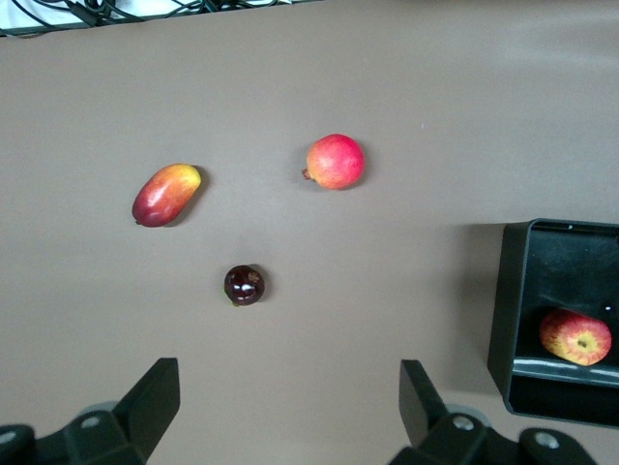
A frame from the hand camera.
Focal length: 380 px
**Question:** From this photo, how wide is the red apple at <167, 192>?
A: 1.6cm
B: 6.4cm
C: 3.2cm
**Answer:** B

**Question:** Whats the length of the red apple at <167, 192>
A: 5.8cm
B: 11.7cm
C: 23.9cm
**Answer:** B

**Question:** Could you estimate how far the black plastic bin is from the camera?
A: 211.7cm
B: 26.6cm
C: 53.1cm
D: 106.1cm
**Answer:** C

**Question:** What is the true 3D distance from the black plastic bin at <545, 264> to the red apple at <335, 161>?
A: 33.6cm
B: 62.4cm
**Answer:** A

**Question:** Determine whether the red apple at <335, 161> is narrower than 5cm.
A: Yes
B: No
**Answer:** B

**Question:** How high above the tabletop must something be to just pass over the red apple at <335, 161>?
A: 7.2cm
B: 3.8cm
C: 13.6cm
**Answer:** A

